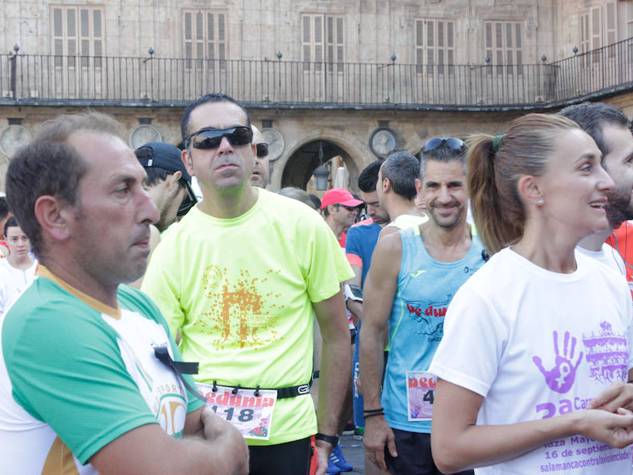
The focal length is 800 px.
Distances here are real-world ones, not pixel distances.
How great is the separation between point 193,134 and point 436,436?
1635mm

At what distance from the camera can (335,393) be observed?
3.31 metres

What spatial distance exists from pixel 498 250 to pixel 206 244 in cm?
116

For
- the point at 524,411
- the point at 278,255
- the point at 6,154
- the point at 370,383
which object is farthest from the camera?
the point at 6,154

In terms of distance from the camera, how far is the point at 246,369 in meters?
2.96

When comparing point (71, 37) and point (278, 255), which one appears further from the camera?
point (71, 37)

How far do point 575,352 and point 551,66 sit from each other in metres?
23.3

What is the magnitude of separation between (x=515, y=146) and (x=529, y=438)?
0.82m

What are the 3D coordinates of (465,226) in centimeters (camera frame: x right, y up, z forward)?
(71, 5, 386)

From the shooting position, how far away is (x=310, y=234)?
10.4 feet

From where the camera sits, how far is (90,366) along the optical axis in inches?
62.4

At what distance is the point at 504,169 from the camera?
2362 mm

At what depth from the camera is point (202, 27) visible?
72.8 feet

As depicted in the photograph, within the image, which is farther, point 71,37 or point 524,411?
point 71,37

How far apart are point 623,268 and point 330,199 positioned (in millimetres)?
5066

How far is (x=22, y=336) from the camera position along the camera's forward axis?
62.3 inches

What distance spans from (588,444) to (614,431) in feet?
0.38

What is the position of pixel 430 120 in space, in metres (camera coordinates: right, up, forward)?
(3.29, 3.36, 23.22)

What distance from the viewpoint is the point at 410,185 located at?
4714 mm

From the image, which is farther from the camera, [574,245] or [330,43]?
[330,43]

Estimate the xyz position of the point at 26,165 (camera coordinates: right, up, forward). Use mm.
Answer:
(-635, 157, 1751)

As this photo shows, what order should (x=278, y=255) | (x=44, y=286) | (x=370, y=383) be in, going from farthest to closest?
(x=370, y=383) → (x=278, y=255) → (x=44, y=286)

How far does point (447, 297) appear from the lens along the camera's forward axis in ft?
11.8
